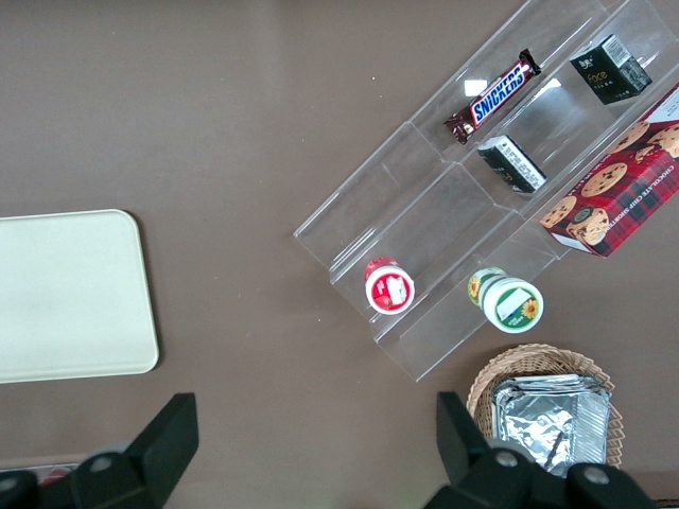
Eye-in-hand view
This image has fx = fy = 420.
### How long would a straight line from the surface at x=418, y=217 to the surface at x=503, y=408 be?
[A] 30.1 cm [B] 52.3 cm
A

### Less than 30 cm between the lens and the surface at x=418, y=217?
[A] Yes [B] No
B

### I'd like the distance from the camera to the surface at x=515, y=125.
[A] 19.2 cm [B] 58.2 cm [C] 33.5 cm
B

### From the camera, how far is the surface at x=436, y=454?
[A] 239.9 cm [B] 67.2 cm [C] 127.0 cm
B

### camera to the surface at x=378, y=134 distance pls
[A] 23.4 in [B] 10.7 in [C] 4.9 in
A

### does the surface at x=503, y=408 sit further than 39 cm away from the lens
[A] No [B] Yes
B

